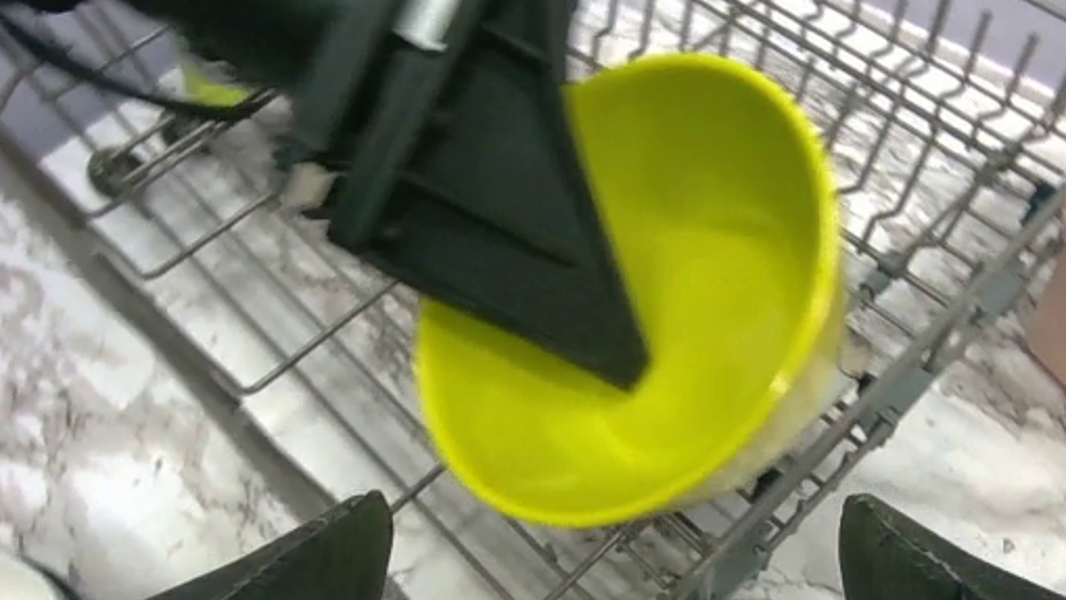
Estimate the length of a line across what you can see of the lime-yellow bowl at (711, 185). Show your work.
Actual span ≈ 10.8 cm
Edge pixels: (516, 517), (792, 100)
Span in the image = √((792 − 516)² + (517 − 100)²) = 500 px
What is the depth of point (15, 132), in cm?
56.9
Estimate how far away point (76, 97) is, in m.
0.574
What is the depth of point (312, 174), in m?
0.183
